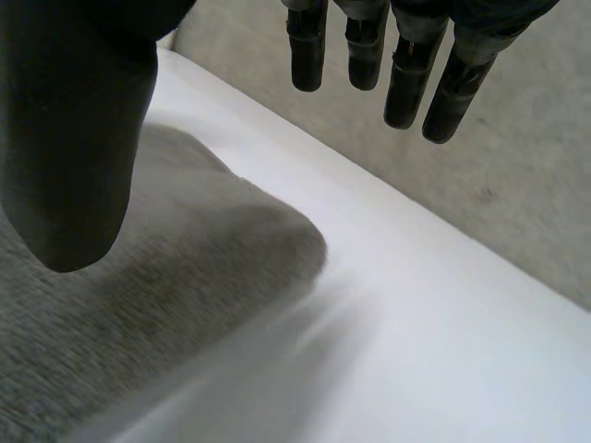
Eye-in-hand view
* **closer: the surface at (270, 110) or the surface at (381, 283):** surface at (381, 283)
* **relative depth the surface at (542, 64) wrt the surface at (383, 344) (centimeters):** 20
